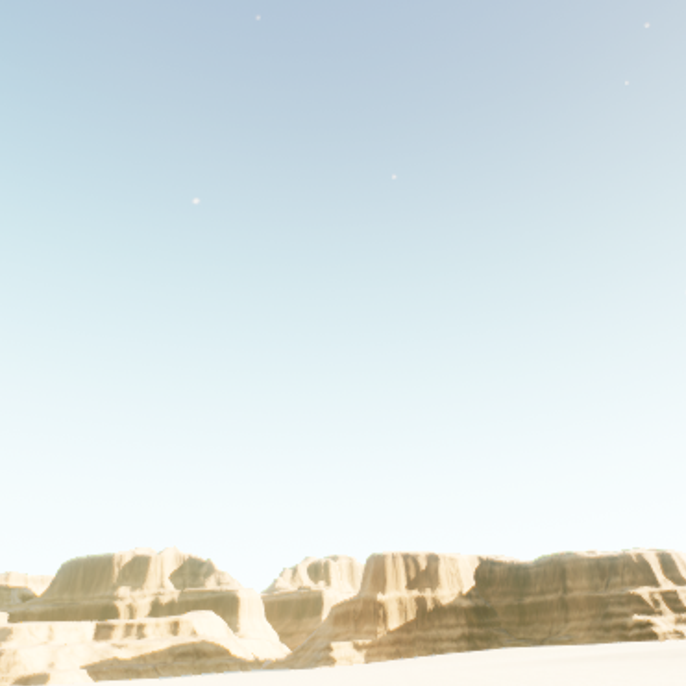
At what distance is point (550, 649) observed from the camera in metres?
66.9

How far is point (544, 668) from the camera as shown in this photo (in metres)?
29.5

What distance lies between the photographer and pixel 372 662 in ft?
239

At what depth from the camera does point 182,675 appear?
268 ft

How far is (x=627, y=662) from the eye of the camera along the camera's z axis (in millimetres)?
27902

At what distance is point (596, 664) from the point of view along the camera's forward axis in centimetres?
2876

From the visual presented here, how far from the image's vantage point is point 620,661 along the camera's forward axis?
3083cm

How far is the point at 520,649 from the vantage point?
68.3 meters
